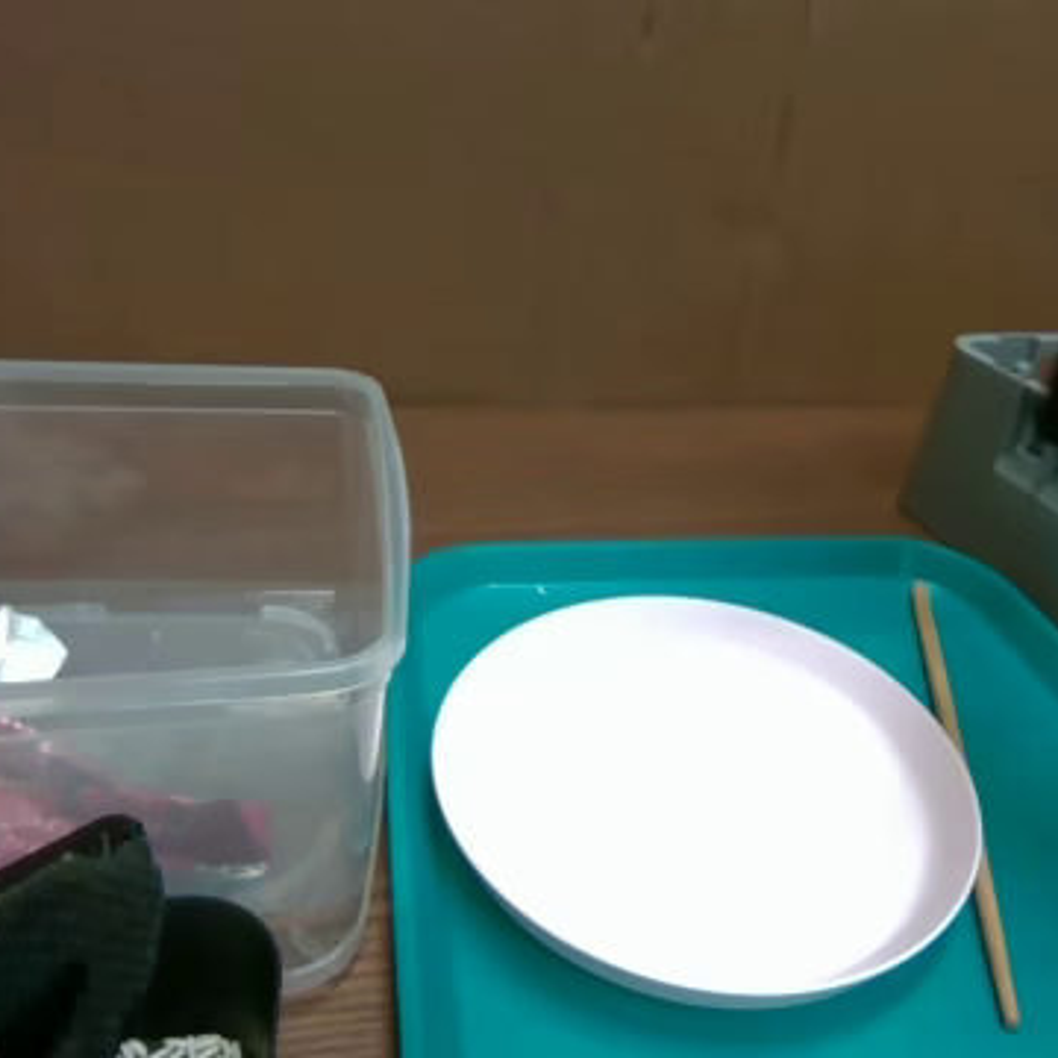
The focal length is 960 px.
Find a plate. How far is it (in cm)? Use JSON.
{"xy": [706, 792], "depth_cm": 33.5}
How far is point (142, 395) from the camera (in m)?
0.342
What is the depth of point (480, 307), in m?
0.588
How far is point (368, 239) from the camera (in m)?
0.550
